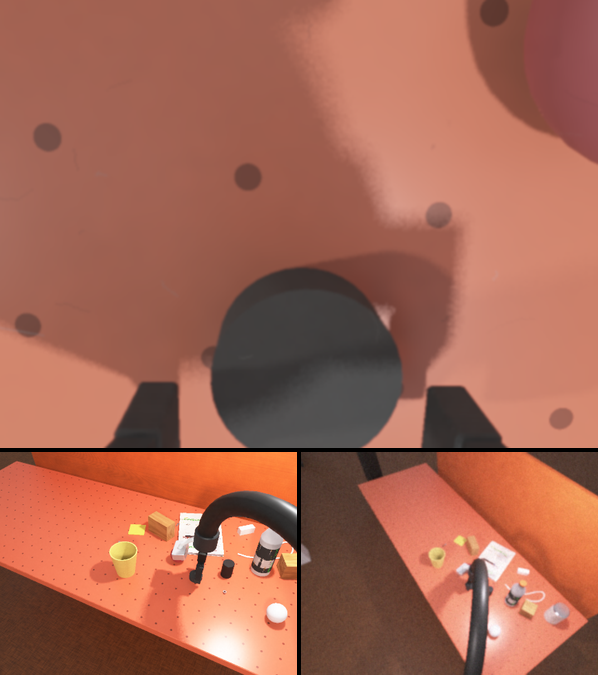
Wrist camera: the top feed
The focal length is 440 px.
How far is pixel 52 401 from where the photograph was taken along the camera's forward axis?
0.372ft

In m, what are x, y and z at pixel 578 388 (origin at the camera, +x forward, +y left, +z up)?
(0.123, -0.075, -0.044)

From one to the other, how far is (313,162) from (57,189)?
2.43 inches

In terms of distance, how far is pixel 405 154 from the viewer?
4.27 inches

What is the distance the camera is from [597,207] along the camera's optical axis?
114mm

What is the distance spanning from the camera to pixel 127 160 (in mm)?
104

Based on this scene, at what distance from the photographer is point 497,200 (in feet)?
0.368

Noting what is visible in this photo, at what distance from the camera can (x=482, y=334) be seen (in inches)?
4.66

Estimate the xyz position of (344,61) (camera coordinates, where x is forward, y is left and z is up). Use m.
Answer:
(0.103, -0.010, 0.037)

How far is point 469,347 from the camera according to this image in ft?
0.390

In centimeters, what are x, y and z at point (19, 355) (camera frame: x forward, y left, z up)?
(11.1, 7.2, -3.4)

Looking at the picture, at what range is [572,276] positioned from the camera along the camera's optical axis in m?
0.117

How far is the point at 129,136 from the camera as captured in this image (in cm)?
10.3
